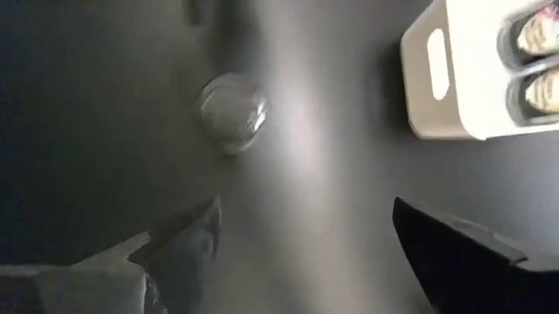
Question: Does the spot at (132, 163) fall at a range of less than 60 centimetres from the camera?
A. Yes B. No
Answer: A

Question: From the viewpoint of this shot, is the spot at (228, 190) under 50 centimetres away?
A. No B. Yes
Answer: B

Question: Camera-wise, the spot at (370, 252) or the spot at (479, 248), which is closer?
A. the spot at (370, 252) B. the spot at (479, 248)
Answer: B

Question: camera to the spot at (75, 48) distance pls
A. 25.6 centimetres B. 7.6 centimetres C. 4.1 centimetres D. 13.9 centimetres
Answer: A

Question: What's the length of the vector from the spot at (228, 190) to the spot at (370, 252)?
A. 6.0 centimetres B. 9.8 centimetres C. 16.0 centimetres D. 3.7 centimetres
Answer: C

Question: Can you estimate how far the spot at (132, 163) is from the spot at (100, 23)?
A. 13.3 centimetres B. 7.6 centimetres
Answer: A

